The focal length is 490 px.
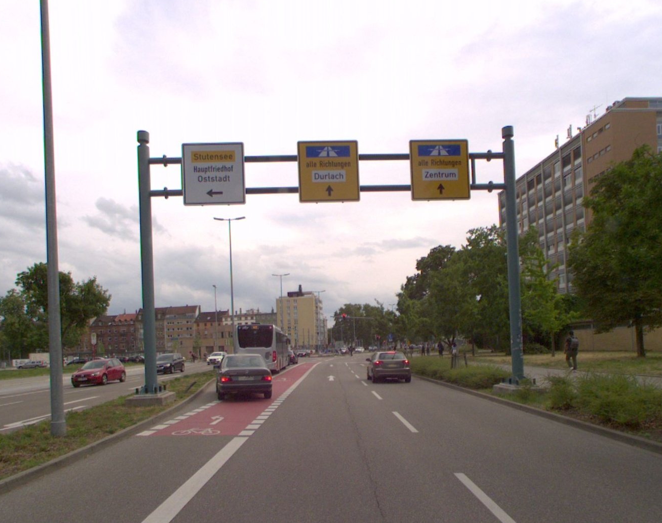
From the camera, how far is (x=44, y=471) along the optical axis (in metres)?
5.64

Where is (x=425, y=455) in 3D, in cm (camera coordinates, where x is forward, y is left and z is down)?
(661, -135, 272)

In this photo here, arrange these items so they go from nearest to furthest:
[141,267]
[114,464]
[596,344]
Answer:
[114,464] → [141,267] → [596,344]

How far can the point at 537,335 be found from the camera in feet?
177

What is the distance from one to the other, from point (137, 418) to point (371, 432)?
5.16 meters

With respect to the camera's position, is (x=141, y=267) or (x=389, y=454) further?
(x=141, y=267)

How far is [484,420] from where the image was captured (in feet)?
31.9

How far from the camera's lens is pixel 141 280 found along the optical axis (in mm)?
13706

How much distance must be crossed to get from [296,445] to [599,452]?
4.39 meters

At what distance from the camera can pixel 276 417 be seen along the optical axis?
1061 cm

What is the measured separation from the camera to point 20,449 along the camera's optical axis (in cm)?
712

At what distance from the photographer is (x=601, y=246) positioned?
27.3ft

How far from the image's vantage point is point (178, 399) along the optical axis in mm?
14088

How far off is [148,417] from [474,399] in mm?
8976

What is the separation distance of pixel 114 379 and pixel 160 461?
2408 cm

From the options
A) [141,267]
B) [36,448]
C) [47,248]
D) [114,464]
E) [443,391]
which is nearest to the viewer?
[114,464]

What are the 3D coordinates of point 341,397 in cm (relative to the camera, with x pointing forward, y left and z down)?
(1496, -33, 425)

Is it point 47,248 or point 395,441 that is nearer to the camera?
point 395,441

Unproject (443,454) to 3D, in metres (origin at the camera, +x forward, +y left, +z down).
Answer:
(6.55, -1.59, 2.67)

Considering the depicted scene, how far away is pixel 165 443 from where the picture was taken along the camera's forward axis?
774cm

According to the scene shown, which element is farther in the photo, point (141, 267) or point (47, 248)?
point (141, 267)

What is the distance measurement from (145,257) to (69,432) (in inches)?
258

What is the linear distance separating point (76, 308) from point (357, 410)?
152 feet
